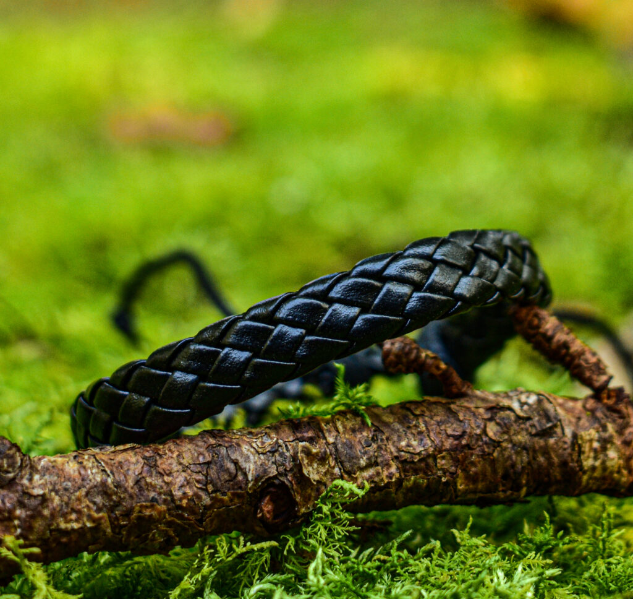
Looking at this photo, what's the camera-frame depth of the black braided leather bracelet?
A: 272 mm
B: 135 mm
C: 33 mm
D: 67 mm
B
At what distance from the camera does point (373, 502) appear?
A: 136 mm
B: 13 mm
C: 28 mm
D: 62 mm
A
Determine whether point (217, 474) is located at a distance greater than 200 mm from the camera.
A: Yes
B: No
B
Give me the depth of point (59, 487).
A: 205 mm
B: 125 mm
B
